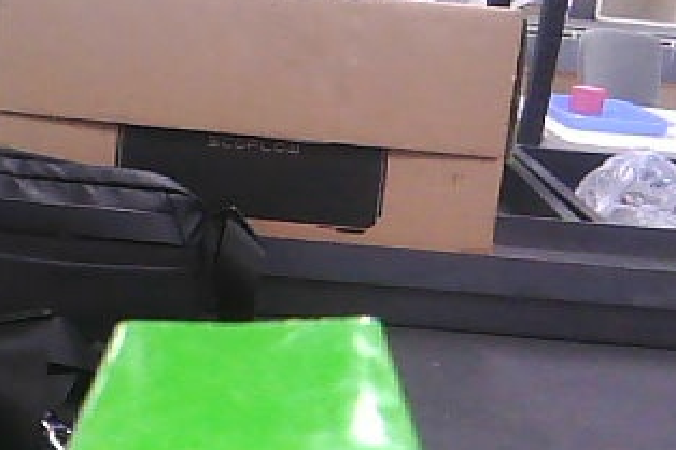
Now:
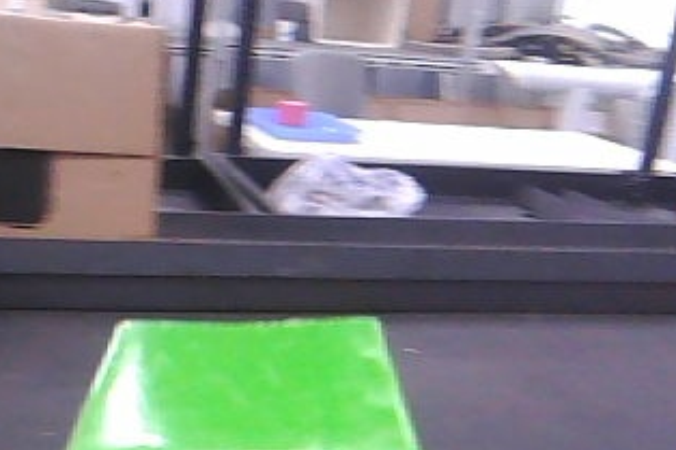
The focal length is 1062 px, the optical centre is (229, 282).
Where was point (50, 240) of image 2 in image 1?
[379, 247]
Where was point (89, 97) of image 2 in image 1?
[434, 90]
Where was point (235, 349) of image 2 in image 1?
moved
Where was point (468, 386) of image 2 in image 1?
out of view
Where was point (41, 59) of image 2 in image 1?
[386, 46]
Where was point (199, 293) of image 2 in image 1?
[536, 315]
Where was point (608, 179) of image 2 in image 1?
out of view
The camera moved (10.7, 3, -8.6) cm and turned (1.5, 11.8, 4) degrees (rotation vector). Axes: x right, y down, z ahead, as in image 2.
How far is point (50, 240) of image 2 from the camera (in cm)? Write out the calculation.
Match in image 1: (379, 247)
Lens distortion: small
With the camera's turn undone = (379, 247) rotated by (-1.5, -11.8, -4) degrees = (158, 272)
Parallax in x = 158 - 50 = 108 px
Pixels from centre = 158 - 229 = -71 px
Depth = (focal length * move right - pixels from centre * move ahead) / parallax = (1062 * 10.7 - (-71) * (-8.6)) / 108 = (11363.4 - 610.6) / 108 = 10752.8 / 108 = 99.6 cm
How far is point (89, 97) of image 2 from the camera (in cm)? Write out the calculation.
Match in image 1: (434, 90)
Lens distortion: small
With the camera's turn undone = (434, 90) rotated by (-1.5, -11.8, -4) degrees = (200, 116)
Parallax in x = 200 - 89 = 111 px
Pixels from centre = 200 - 229 = -29 px
Depth = (focal length * move right - pixels from centre * move ahead) / parallax = (1062 * 10.7 - (-29) * (-8.6)) / 111 = (11363.4 - 249.4) / 111 = 11114 / 111 = 100.1 cm
